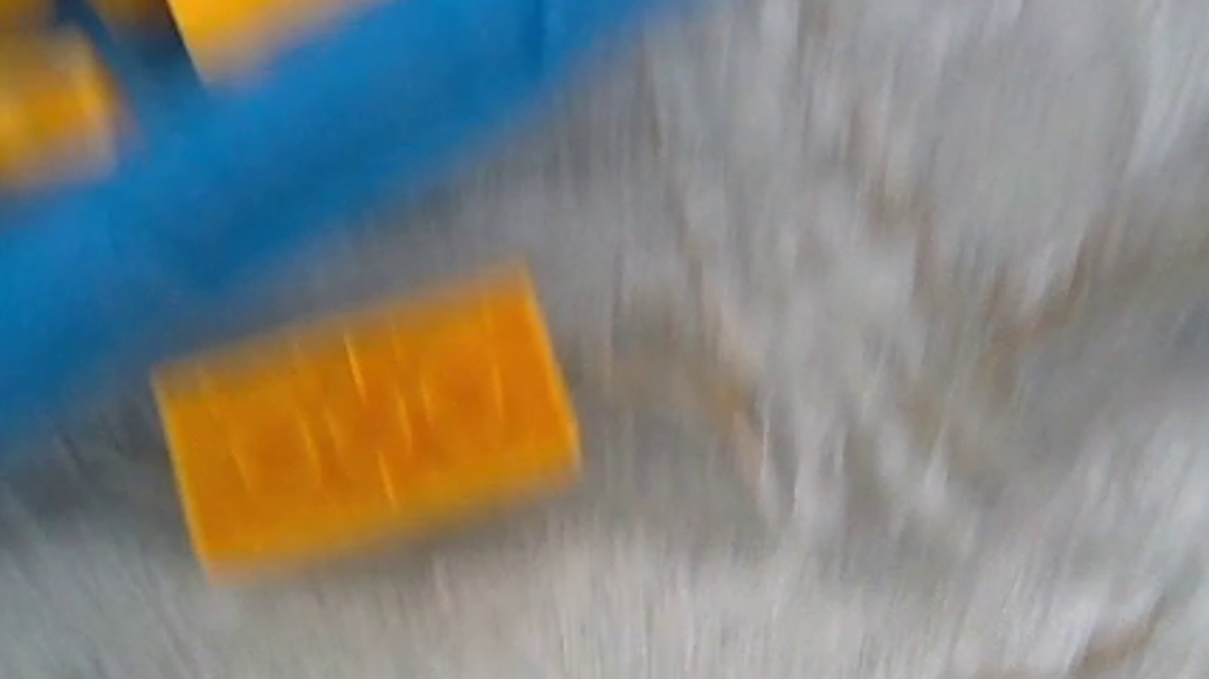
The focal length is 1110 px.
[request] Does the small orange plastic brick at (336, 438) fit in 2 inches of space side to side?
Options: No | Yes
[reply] Yes
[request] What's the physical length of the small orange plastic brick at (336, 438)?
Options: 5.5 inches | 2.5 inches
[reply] 2.5 inches
